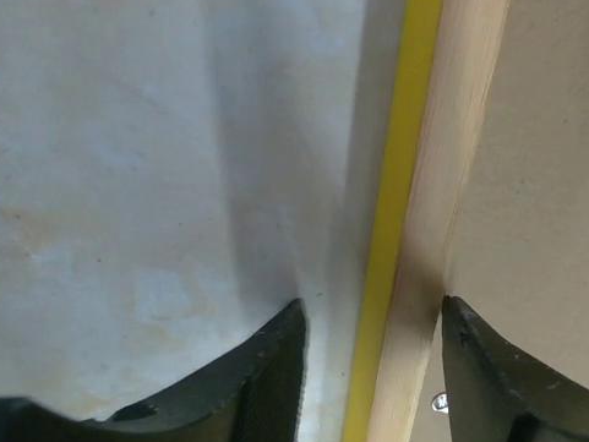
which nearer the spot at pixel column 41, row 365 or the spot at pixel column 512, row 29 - the spot at pixel column 512, row 29
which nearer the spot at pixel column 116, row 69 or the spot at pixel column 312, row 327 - the spot at pixel column 116, row 69
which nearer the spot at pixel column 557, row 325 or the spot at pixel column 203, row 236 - the spot at pixel column 203, row 236
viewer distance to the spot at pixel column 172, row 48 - 0.118 m
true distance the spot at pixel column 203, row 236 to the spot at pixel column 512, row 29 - 0.092 m
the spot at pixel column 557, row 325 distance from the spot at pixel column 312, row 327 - 0.086 m
